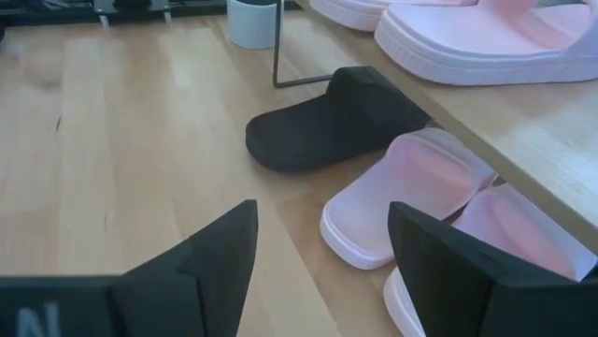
In the end effector's frame, the pink slide at x=499, y=41's up/down displacement from the approach line is 65 millimetres up.
Right now, the black slide at x=319, y=132 is 262 millimetres from the gripper tips.
For the fingers to line up with the pink slide at x=499, y=41, the hand should shift 136 millimetres to the right.
In the pointing direction, the distance still to close between the jaws and the pink slide at x=499, y=41 is 139 millimetres.
